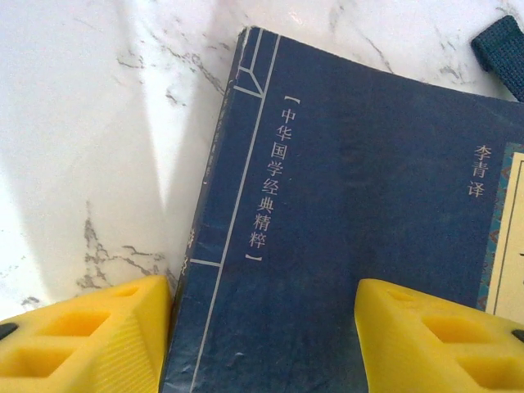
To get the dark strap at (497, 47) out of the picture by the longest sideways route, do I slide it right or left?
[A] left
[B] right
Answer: A
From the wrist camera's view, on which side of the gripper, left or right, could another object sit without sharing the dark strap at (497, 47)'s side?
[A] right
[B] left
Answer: B
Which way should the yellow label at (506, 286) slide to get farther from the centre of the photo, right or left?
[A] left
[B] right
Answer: B
